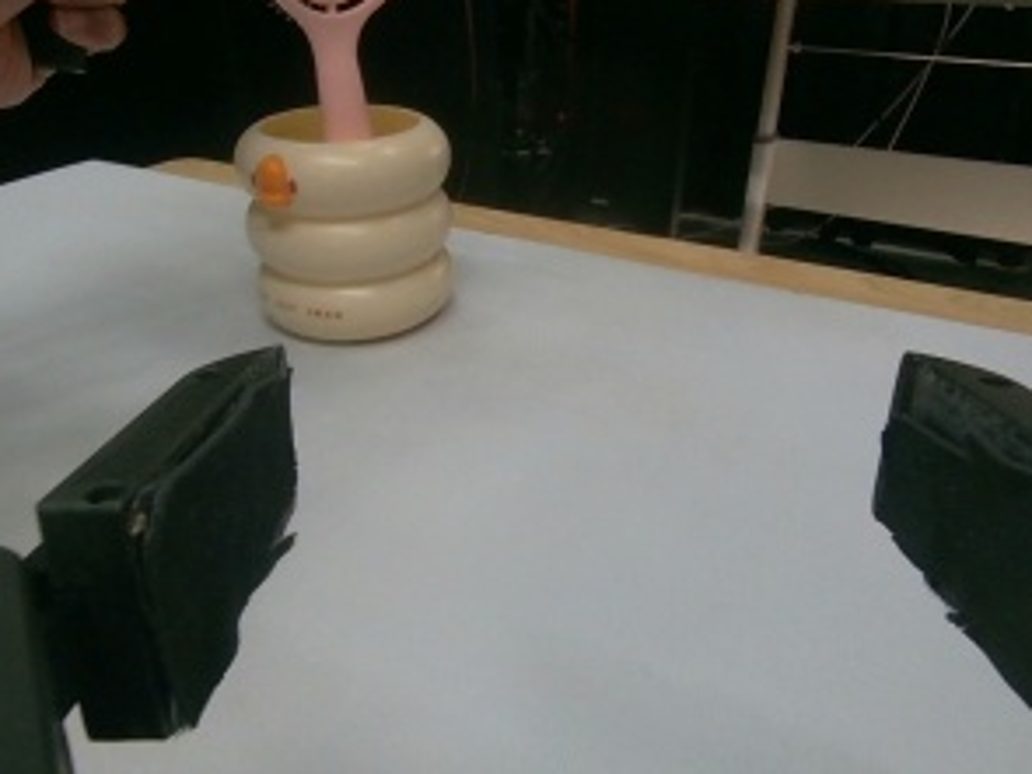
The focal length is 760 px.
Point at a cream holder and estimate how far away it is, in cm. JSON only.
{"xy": [348, 211], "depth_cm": 34.1}
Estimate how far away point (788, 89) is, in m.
1.786
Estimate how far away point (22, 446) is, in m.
0.305
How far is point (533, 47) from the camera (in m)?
1.928
